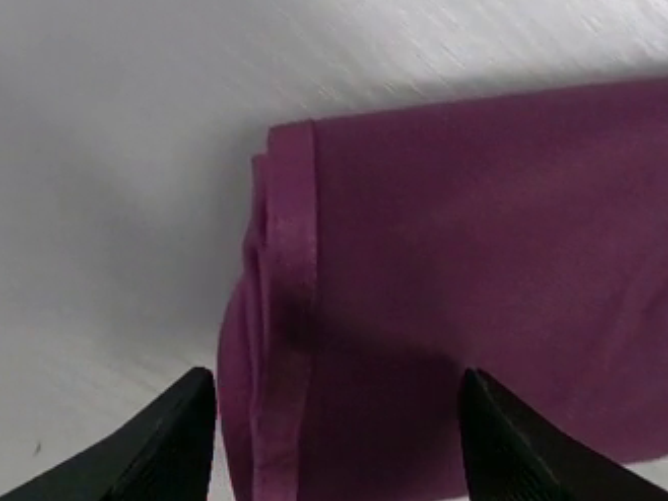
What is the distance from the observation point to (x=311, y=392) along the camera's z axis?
0.146m

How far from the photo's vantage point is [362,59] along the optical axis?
0.151 metres

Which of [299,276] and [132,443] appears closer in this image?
[132,443]

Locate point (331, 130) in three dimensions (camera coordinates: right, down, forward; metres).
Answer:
(0.000, -0.021, 0.143)

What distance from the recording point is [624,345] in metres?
0.154

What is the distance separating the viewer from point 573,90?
15.1 cm

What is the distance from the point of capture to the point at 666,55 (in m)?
0.157

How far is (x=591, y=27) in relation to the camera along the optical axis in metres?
0.153

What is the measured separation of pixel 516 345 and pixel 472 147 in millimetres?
39

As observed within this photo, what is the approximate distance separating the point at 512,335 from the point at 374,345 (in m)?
0.027

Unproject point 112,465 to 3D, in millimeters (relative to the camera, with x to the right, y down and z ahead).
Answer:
(-27, 27, 97)

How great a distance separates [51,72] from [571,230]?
98 mm

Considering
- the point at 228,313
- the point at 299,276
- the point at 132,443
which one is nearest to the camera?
the point at 132,443

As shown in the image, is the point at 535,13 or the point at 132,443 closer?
the point at 132,443

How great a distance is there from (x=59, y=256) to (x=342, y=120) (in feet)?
0.199

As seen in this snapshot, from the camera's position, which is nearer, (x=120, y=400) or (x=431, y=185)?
(x=431, y=185)

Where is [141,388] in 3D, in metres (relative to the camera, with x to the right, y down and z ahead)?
(-0.040, 0.029, 0.166)

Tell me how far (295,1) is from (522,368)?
80 mm

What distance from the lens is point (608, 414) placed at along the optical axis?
0.159 m

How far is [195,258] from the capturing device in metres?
0.159

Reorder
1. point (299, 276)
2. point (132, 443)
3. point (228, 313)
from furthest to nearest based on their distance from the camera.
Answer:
1. point (228, 313)
2. point (299, 276)
3. point (132, 443)

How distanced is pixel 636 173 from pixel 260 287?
2.83 inches

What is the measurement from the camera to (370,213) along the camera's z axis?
0.460ft
